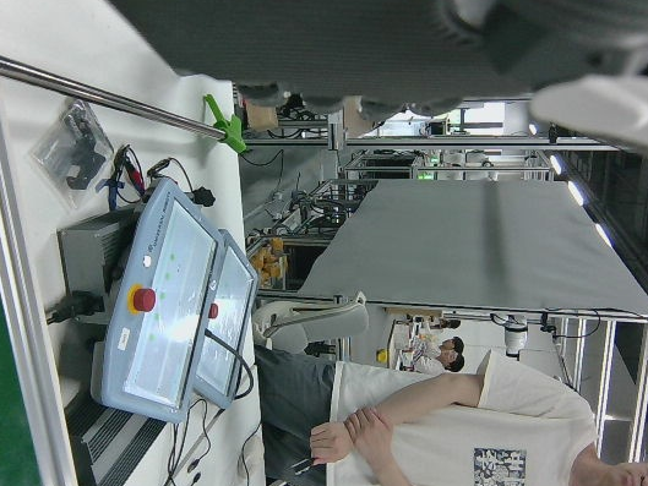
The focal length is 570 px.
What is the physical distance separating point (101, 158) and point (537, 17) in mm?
758

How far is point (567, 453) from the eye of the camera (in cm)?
130.4

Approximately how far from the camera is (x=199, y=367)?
940mm

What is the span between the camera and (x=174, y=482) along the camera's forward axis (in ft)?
3.30

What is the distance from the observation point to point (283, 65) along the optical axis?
97mm

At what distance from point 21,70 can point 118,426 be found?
0.46 metres

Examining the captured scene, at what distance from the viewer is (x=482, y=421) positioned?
1.33 meters

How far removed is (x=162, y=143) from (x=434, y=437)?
922 millimetres

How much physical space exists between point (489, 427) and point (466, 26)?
1.38 m

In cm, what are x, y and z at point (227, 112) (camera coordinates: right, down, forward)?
(-19.3, -26.2, 112.8)

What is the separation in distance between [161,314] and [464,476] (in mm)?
905

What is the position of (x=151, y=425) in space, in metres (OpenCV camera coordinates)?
(-0.253, 0.268, 0.836)

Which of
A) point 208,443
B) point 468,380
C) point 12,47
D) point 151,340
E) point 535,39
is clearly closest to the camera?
point 535,39

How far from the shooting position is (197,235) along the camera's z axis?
34.55 inches

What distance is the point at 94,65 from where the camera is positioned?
74.0 cm

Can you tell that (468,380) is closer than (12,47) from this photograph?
No

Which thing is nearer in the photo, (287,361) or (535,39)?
(535,39)

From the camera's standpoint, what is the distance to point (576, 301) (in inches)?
74.83

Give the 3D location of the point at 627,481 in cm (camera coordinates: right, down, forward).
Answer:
(65.8, 51.7, 122.8)

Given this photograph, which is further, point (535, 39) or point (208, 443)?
point (208, 443)

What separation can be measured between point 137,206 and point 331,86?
0.77m

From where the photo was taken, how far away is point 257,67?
9.9 cm

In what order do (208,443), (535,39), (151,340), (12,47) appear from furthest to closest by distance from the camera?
1. (208,443)
2. (151,340)
3. (12,47)
4. (535,39)
